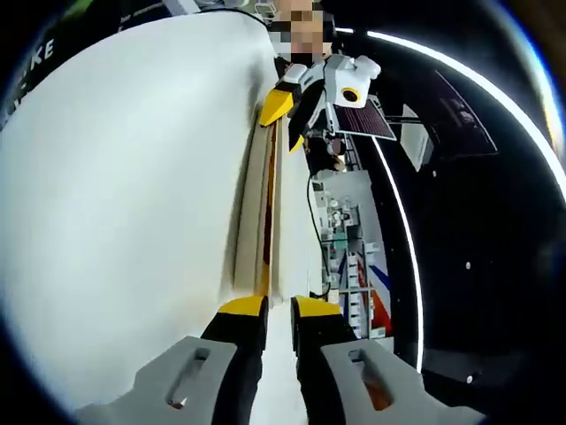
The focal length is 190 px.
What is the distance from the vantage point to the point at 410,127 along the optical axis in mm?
2373

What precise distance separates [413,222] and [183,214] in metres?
4.21

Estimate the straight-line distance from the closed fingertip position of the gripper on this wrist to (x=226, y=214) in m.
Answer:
0.07

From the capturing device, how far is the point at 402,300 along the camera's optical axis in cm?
367.2

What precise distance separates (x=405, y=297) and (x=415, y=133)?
392.0 cm

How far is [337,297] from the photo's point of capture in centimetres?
286.3

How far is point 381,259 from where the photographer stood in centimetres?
453.9

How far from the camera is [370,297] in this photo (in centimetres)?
408.1

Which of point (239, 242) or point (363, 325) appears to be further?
point (363, 325)

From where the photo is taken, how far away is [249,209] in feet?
0.50

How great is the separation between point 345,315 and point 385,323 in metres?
1.17

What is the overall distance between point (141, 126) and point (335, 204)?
14.542 feet

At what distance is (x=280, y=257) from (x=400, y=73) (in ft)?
14.40

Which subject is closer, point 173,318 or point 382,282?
point 173,318

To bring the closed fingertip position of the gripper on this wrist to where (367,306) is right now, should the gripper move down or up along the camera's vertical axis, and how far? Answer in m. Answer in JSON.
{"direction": "down", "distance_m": 2.386}

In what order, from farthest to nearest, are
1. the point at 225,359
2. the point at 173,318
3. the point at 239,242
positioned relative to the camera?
the point at 239,242
the point at 173,318
the point at 225,359

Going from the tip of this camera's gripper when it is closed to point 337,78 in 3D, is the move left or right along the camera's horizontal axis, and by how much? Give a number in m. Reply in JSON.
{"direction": "right", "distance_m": 0.065}

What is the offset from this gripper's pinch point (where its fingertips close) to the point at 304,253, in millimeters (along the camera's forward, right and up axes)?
(350, 52, -54)

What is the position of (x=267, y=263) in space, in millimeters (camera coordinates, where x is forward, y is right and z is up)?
(133, -10, -38)

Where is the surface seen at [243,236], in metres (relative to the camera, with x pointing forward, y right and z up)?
(0.145, -0.029, -0.020)

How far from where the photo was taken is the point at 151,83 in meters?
0.06

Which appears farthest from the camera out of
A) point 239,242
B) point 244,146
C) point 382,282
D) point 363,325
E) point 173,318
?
point 382,282

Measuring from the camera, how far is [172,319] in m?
0.07

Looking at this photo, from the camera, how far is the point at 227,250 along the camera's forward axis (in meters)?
0.13

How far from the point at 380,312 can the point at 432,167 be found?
369.4 cm

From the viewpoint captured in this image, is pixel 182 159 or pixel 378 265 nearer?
pixel 182 159

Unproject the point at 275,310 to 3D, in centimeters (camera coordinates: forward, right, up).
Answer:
(21.5, -0.7, -12.6)
